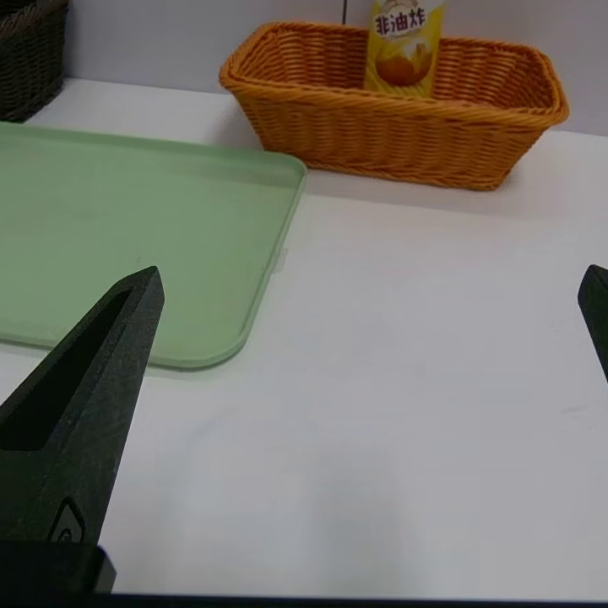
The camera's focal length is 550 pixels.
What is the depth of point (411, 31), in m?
0.453
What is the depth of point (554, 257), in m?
0.435
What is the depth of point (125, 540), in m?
0.252
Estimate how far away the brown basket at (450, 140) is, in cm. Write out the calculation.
Real span ≈ 26.7 cm
Edge pixels: (227, 88), (560, 123)
Span in pixels = √((560 - 227)² + (123 - 88)²) = 335 px
Depth = focal length × real span / span in pixels = 550 × 26.7 / 335 = 43.8 cm
